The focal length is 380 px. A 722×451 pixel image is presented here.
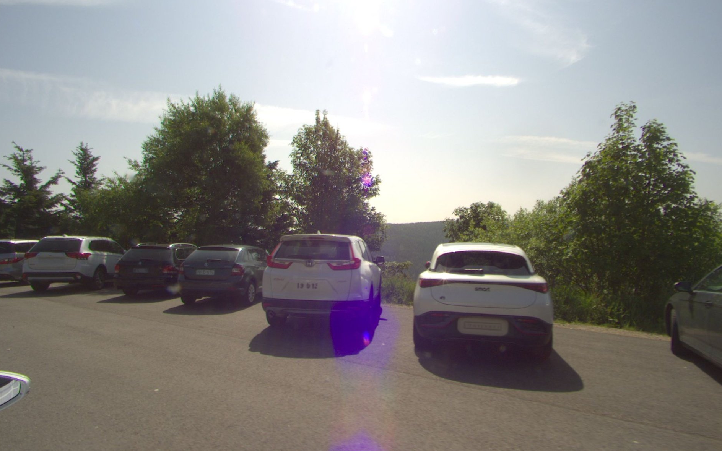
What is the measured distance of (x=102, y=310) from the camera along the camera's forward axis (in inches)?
319

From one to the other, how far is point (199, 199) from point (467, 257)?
60.8 ft

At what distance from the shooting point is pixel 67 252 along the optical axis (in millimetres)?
11176

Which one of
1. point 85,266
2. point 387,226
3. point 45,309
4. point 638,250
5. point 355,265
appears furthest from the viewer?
point 387,226

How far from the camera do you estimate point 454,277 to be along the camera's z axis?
4883mm

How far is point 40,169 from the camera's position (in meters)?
27.8

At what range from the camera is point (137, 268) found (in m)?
10.1

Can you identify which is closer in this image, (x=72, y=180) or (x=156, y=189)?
(x=156, y=189)

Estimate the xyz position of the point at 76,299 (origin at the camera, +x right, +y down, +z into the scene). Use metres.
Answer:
(-7.36, 1.83, 9.70)

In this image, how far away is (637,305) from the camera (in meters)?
8.09

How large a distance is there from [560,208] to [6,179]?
108 ft

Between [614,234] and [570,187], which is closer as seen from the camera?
[614,234]

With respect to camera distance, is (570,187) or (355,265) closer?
(355,265)

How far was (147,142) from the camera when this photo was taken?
19734mm

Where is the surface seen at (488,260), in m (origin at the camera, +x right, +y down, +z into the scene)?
(1.72, 0.46, 5.06)

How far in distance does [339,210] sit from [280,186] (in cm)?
326

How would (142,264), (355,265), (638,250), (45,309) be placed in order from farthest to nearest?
(142,264), (638,250), (45,309), (355,265)

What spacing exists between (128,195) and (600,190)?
19.5 m

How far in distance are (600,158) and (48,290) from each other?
16.5 m

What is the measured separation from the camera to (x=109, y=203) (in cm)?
1949

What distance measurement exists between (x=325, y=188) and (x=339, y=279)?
1381cm

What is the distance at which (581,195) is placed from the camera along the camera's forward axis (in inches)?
382

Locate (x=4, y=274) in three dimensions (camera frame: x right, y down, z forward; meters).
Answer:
(-12.02, 1.61, 12.65)
